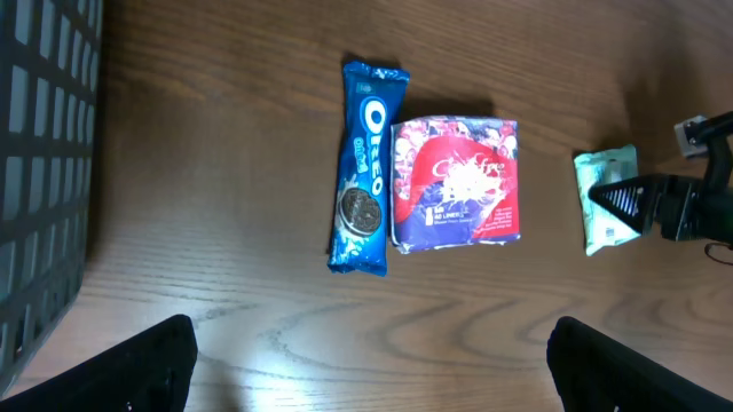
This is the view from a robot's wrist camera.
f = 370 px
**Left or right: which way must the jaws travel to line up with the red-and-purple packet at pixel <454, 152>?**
right

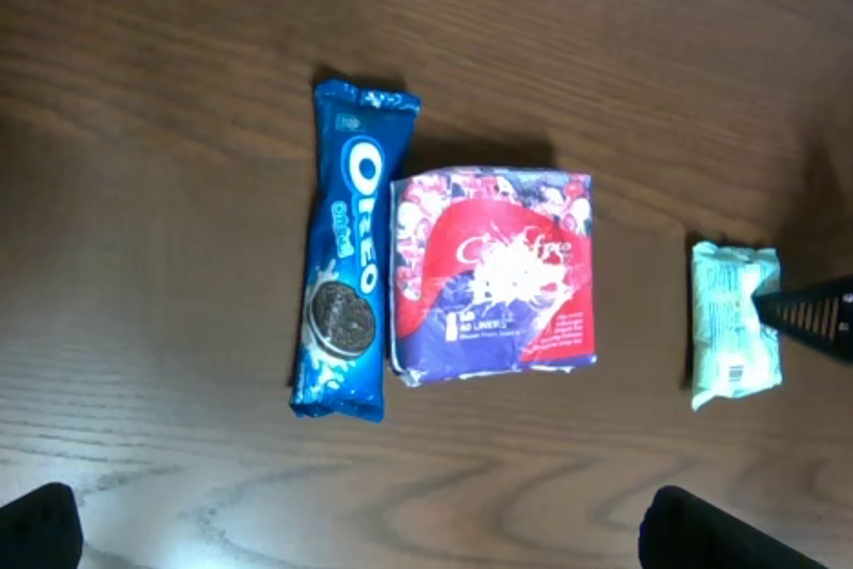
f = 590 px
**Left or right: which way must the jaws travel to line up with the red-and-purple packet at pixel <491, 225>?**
right

